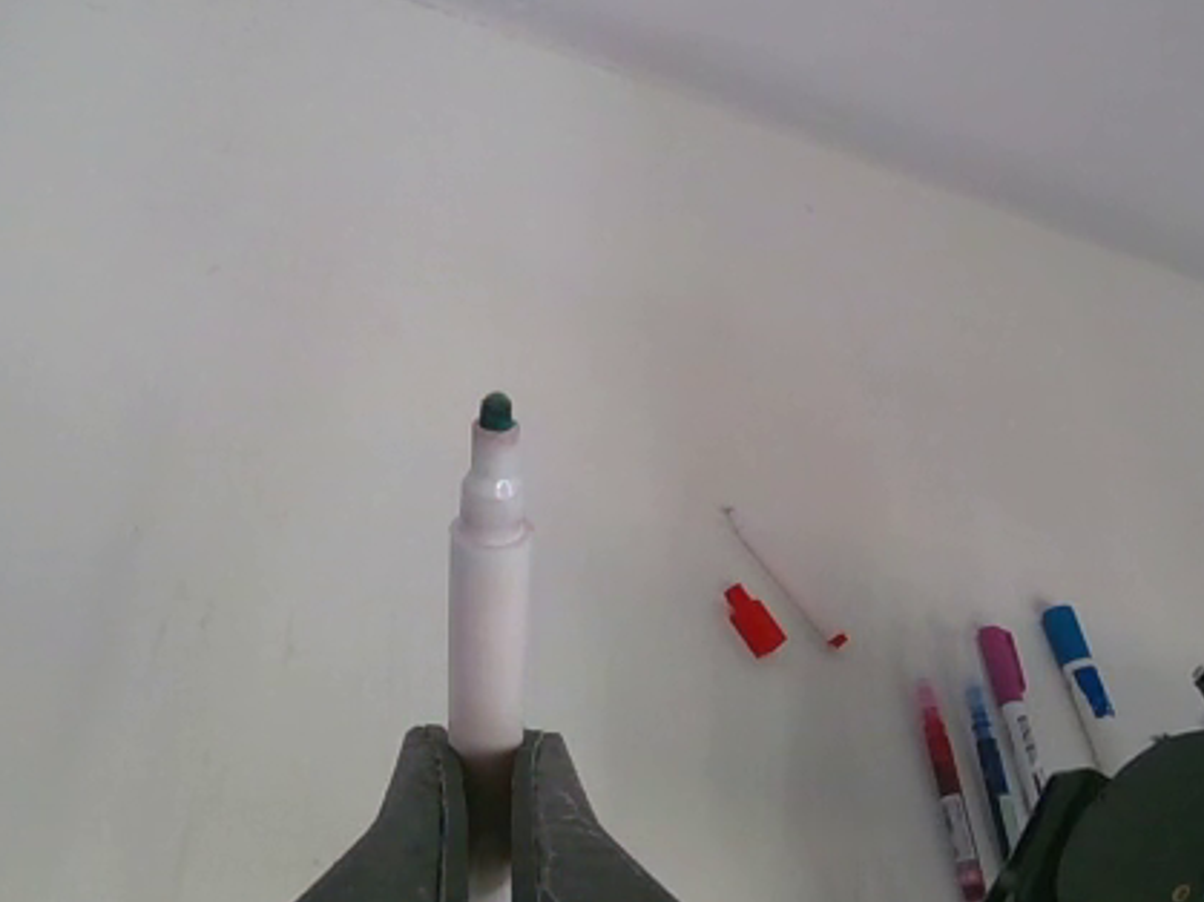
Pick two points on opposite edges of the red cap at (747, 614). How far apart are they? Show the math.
Real size: about 3.4 cm
Opposite edges: (730, 590), (773, 651)
Apparent size = sqrt((773 - 730)^2 + (651 - 590)^2) = 75 px
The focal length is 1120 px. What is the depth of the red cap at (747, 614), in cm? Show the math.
Depth = focal length * real size / apparent size = 1120 * 3.4 / 75 = 50.8 cm
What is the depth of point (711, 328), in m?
0.604
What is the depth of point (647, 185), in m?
0.646
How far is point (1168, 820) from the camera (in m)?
0.254
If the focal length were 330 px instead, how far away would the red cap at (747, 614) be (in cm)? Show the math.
Depth = focal length * real size / apparent size = 330 * 3.4 / 75 = 15.0 cm
